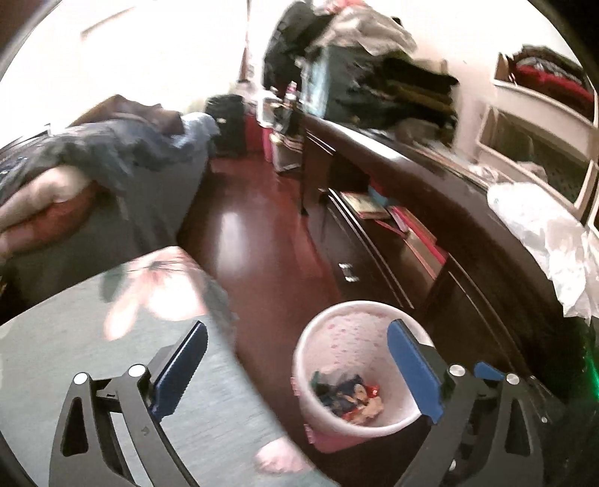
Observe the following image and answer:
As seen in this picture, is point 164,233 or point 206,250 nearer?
point 164,233

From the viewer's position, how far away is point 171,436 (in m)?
0.131

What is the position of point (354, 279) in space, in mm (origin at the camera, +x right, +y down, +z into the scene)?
(191, 72, 734)

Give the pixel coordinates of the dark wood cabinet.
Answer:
(430, 232)

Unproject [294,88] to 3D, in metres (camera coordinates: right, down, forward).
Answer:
(-0.015, -1.174, 1.287)

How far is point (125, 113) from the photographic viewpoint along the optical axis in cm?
42.1

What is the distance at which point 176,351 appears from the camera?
0.266ft

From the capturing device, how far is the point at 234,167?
2.162 metres

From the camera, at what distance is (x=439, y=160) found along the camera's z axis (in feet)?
1.341

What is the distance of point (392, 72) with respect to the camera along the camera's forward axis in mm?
389

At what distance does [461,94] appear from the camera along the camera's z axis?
1.282 feet

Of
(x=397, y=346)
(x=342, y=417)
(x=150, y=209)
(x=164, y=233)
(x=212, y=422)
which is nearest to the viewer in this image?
(x=397, y=346)

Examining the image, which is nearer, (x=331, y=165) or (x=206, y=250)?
(x=331, y=165)

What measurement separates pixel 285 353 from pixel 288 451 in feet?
2.165

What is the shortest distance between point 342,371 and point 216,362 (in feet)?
1.273

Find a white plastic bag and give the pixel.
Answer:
(543, 232)

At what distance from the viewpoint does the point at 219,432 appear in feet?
0.471

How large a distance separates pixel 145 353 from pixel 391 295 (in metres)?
0.507

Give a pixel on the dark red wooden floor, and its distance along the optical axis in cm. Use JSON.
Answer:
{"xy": [262, 262], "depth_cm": 112.1}

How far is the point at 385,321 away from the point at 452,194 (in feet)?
0.803
